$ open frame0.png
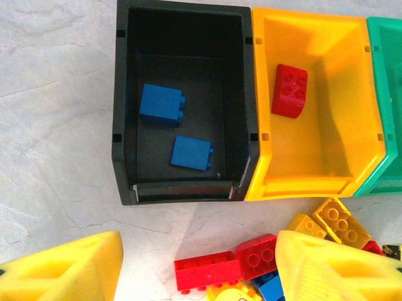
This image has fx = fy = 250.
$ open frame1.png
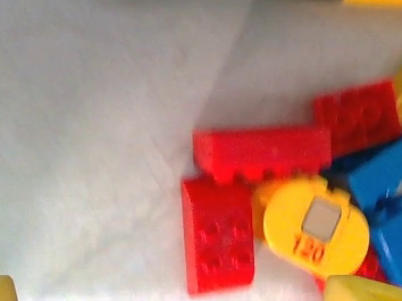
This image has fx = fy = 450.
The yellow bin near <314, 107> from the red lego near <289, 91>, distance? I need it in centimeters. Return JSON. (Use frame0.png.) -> {"answer_cm": 4.9}
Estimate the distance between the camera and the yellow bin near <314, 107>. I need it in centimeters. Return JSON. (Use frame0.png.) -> {"answer_cm": 30.5}
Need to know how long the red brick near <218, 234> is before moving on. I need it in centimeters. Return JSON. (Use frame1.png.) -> {"answer_cm": 5.5}
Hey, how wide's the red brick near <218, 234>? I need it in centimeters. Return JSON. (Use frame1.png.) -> {"answer_cm": 3.4}
